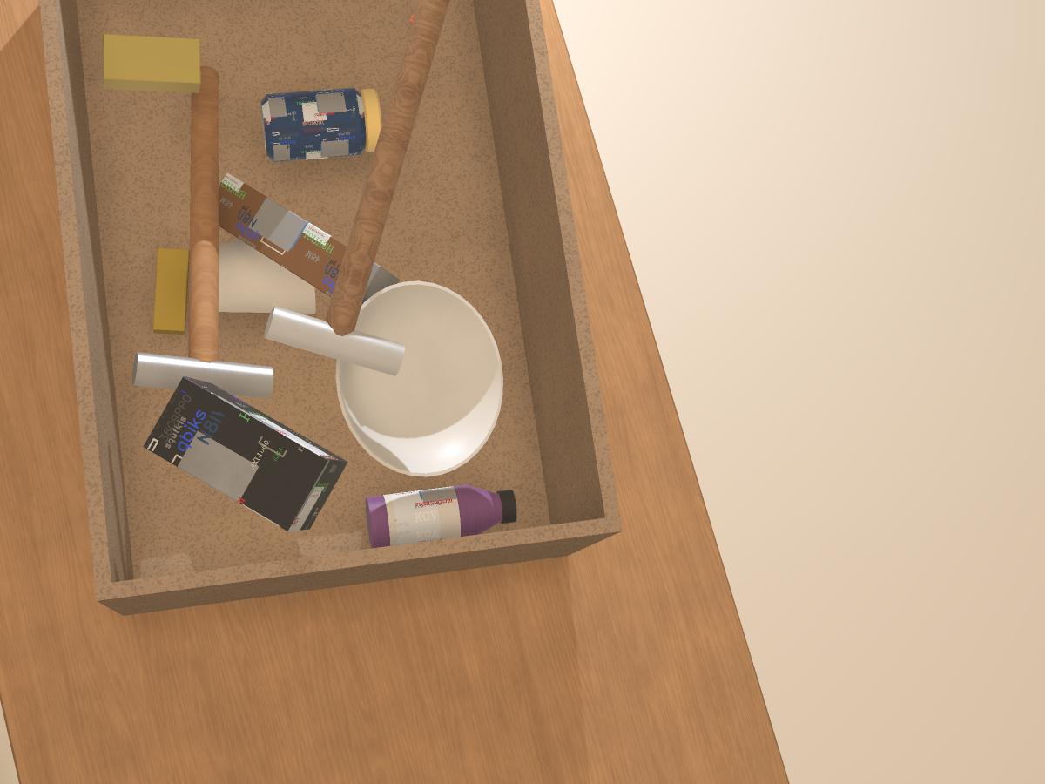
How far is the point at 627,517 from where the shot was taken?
1.405 m

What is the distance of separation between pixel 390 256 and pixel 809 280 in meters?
0.923

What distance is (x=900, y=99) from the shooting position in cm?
224.5

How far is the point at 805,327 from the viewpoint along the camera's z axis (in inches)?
84.58

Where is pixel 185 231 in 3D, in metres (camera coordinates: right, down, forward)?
(-0.310, -0.148, 1.385)

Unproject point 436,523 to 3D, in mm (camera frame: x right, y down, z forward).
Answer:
(-76, 116, 1324)

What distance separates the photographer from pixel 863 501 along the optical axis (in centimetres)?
211.2

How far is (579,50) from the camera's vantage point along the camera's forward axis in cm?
217.3

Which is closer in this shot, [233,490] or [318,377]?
[233,490]

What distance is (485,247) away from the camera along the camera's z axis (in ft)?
4.692

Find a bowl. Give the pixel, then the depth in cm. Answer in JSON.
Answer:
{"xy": [428, 384], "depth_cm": 131.1}

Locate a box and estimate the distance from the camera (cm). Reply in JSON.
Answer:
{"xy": [246, 455], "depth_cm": 113.5}

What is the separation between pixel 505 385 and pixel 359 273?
9.82 inches

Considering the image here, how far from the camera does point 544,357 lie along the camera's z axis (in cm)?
133.2

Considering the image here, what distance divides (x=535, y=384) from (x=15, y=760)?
21.94 inches

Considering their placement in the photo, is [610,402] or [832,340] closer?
[610,402]

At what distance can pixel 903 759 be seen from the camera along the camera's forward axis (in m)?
2.049

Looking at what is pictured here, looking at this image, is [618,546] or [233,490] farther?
[618,546]

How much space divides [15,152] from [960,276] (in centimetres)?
138.3
